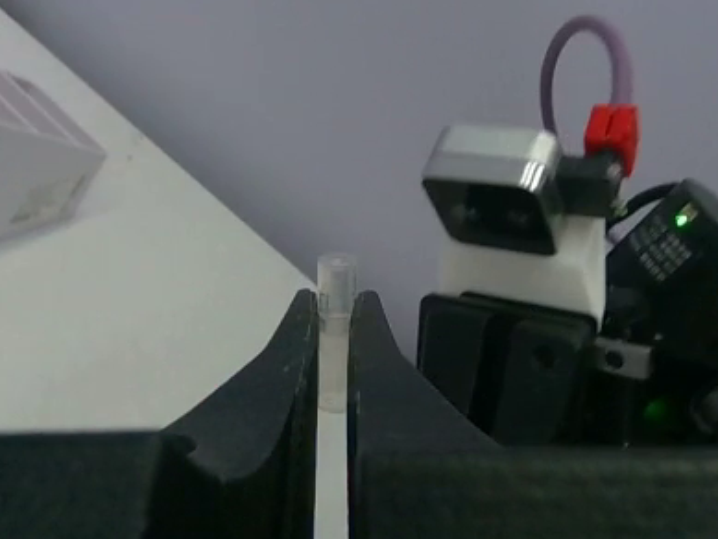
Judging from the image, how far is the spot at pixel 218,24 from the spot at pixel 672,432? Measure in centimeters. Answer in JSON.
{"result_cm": 61.9}
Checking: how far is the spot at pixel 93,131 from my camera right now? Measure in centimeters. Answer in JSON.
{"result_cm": 72.4}
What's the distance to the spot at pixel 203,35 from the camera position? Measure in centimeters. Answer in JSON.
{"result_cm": 76.7}
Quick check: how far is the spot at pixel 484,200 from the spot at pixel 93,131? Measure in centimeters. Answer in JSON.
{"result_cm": 59.5}
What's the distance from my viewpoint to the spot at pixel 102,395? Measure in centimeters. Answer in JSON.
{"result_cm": 51.3}
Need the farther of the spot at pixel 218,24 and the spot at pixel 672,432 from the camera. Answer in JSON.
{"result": "spot at pixel 218,24"}
